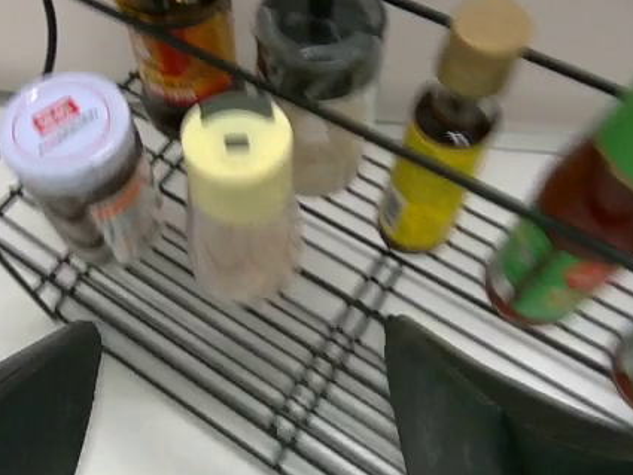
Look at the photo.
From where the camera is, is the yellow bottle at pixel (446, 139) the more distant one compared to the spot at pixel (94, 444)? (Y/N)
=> N
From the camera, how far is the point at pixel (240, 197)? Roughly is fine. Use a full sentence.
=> The point at pixel (240, 197) lies at roughly 239 millimetres from the camera.
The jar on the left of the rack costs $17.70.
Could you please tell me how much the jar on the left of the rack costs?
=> It costs $17.70.
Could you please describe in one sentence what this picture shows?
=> Several bottles and jars stand on a black wire rack against a pale wall, with two dark gripper fingers at the lower edge of the view.
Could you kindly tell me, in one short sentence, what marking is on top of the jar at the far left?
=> Its pale lid has a small red rectangular mark with lighter printing on it.
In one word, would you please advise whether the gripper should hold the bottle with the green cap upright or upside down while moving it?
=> Upright
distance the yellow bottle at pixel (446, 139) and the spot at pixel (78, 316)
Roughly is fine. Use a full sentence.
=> The spot at pixel (78, 316) lies at a distance from the yellow bottle at pixel (446, 139) of about 342 millimetres.
